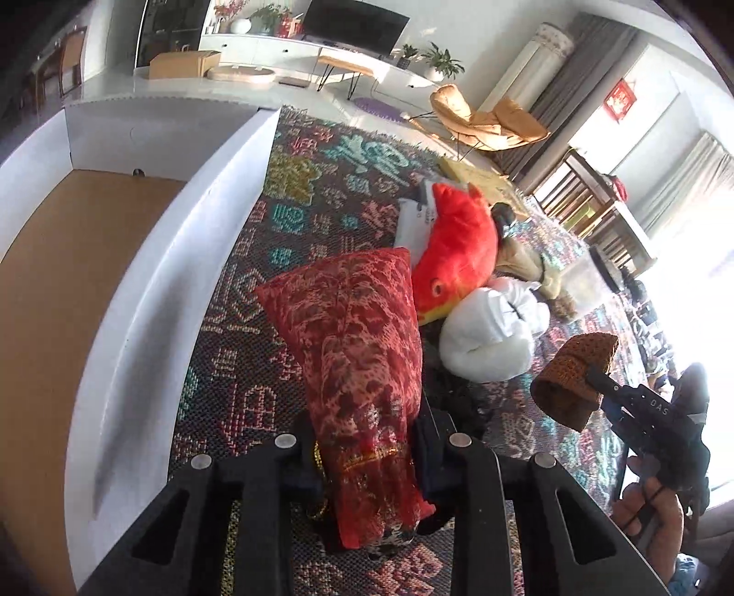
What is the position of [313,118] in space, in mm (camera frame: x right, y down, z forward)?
(-99, -336, 391)

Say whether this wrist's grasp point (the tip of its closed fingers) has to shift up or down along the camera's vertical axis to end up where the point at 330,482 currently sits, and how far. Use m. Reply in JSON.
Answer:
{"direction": "down", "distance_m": 0.020}

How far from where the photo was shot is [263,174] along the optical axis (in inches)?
9.43

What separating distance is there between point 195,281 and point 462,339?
7.32 inches

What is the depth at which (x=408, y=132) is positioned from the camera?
1837 millimetres

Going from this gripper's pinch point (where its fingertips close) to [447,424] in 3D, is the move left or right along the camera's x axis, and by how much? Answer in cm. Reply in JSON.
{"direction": "right", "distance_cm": 2.6}

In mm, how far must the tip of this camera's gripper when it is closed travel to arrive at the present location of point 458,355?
106

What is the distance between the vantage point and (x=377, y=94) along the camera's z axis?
79.15 inches

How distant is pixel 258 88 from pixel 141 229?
87.87 inches

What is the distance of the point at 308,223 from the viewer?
0.268 meters

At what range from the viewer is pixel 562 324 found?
37.9 cm

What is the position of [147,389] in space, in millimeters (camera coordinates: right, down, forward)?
(-102, 33, 96)

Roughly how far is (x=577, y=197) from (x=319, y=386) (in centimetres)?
257.4

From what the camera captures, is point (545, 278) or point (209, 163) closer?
point (209, 163)

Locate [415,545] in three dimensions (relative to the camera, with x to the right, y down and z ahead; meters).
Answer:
(0.033, 0.171, 0.157)

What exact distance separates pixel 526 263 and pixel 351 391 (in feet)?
1.177

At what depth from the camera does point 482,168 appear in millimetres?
2018

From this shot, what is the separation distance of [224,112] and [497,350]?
31.0cm

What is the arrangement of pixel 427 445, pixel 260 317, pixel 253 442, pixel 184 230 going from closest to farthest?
pixel 427 445 → pixel 184 230 → pixel 253 442 → pixel 260 317

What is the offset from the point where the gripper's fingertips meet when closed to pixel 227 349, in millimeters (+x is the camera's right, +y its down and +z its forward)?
(-101, -11, 50)

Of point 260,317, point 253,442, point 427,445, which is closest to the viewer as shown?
point 427,445

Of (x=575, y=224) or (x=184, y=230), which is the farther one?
(x=575, y=224)

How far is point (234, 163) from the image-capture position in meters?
0.140

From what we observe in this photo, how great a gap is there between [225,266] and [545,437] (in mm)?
367

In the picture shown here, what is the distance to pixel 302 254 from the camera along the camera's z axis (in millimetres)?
245

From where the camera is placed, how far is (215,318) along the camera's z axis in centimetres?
18.7

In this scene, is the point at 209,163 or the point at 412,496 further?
the point at 209,163
